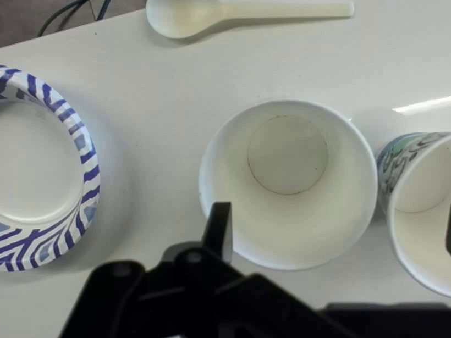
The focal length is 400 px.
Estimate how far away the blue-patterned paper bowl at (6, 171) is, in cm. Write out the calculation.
Real span ≈ 14.8 cm
Edges: (6, 66), (6, 270)
Span in the image = 270 - 66 = 204 px
Distance from the camera = focal length · real span / span in the image = 400 · 14.8 / 204 = 29.0 cm
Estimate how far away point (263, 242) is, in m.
0.222
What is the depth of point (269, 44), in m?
0.295
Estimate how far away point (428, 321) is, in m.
0.092
